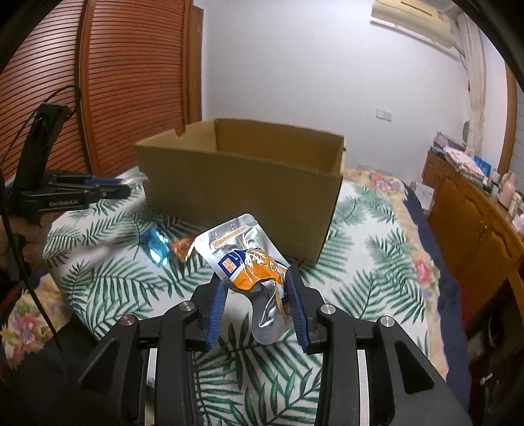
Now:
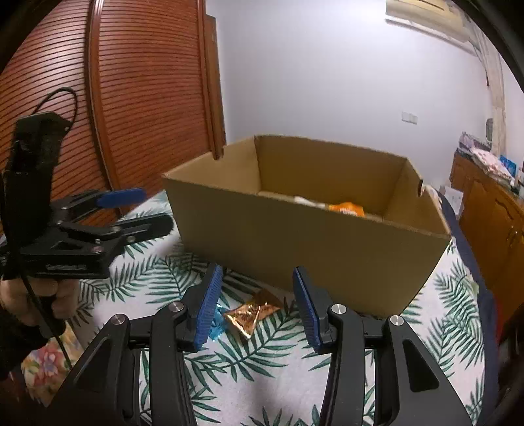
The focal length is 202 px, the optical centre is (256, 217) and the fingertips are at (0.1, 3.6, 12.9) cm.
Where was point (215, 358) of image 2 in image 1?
[157, 280]
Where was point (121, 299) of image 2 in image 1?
[93, 243]
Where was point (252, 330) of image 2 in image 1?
[187, 258]
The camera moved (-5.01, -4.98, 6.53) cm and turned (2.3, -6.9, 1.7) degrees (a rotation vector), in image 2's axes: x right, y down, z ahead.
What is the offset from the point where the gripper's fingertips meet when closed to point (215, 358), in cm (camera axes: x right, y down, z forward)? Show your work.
Same point in image 1: (157, 280)
Lens distortion: too large to triangulate
Depth by eye ≈ 15.8 cm
Right of the camera ≈ -4.0 cm
Down from the camera ≈ 13.8 cm
Offset = (right, down, depth) − fingertips = (-4.0, 13.8, 15.8) − (0.1, 3.6, 12.9) = (-4.1, 10.2, 2.9) cm
Is that point where the fingertips would close? no
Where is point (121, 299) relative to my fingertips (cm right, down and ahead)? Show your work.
Same point in image 1: (93, 243)
Lens distortion: too large to triangulate
Depth by eye ≈ 21.0 cm
Right of the camera ≈ -18.3 cm
Down from the camera ≈ 11.0 cm
Offset = (right, down, depth) − fingertips = (-18.3, 11.0, 21.0) − (0.1, 3.6, 12.9) = (-18.4, 7.4, 8.1) cm
Is that point where the fingertips would close? no
